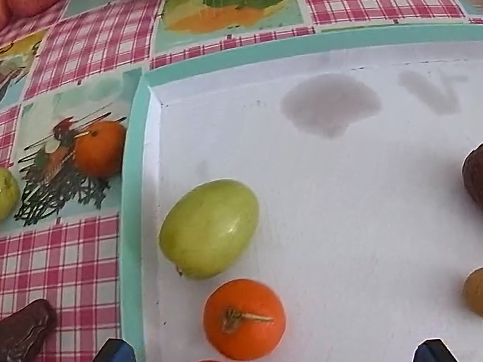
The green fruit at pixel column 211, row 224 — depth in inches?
6.4 in
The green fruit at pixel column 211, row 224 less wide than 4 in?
yep
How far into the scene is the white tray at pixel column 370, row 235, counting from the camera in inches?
7.5 in
